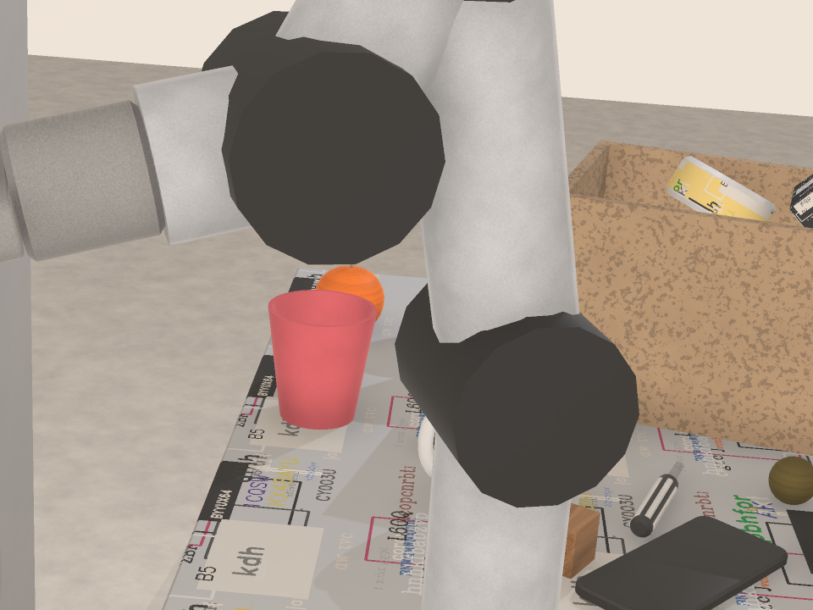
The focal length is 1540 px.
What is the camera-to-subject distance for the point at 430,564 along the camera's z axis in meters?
0.749

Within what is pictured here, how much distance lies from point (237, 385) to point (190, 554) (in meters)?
1.988

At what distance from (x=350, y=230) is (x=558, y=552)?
212mm

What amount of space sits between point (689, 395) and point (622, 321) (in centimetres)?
7.6

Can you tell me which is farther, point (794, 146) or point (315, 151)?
point (794, 146)

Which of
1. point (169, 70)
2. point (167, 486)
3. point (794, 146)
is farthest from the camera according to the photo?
point (169, 70)

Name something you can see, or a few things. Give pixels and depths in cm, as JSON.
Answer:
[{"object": "can", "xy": [716, 192], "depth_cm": 119.3}, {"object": "phone", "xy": [683, 569], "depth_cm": 94.6}]

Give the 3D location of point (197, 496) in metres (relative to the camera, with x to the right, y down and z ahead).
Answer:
(-0.336, 0.309, 2.470)

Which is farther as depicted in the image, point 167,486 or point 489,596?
point 167,486

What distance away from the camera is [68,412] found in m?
2.746

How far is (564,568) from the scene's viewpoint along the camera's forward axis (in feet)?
3.093

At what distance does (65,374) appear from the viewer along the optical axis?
2910 mm

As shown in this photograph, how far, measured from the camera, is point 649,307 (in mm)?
1145

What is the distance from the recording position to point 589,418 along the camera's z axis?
69.2cm

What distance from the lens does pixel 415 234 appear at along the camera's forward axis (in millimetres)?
3932

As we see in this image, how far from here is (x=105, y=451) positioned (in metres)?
2.603

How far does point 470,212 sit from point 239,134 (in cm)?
11.6

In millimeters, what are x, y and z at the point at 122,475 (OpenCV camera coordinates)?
(-467, 280, 2523)
